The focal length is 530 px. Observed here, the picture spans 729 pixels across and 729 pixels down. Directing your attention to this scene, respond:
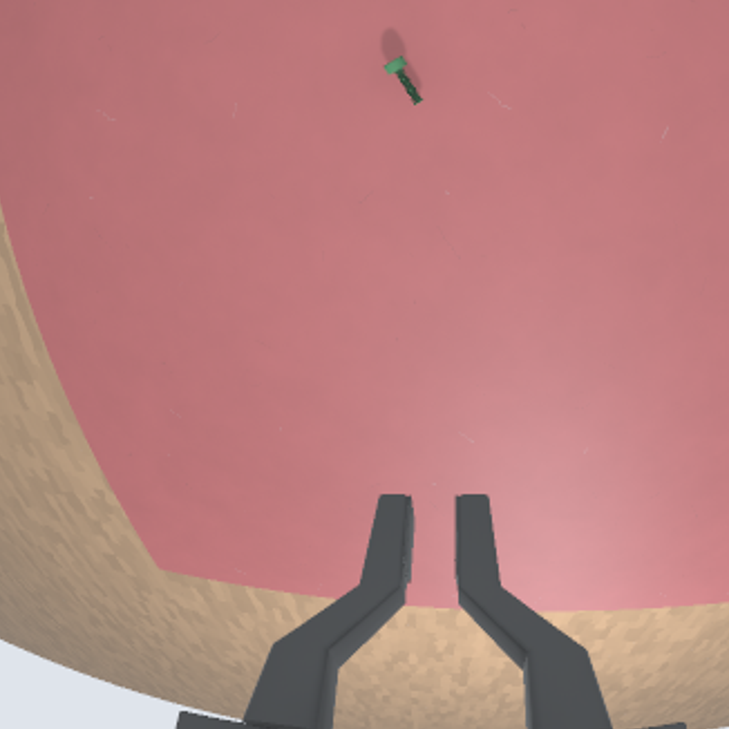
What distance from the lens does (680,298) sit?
1.299 feet

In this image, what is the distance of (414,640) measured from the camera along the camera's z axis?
7.323ft

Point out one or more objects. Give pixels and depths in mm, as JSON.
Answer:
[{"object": "bolt", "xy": [403, 77], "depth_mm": 333}]

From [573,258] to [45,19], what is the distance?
50.5 cm

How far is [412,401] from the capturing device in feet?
1.683

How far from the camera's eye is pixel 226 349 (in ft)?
1.691

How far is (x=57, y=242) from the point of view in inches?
18.74

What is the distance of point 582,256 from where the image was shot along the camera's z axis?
0.394 m

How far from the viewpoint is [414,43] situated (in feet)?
1.068

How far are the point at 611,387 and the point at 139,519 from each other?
672 mm

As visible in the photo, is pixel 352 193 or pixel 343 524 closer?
pixel 352 193

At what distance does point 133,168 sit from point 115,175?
2.2 centimetres

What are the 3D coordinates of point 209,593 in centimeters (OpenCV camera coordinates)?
(-75.3, 104.0, 226.5)

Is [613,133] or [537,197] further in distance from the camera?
[537,197]

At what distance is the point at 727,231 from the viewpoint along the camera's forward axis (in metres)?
0.351

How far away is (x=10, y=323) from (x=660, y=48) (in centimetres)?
181.5

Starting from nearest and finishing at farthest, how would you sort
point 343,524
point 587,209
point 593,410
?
1. point 587,209
2. point 593,410
3. point 343,524

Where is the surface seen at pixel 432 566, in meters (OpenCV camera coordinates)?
(0.085, 0.273, 0.680)
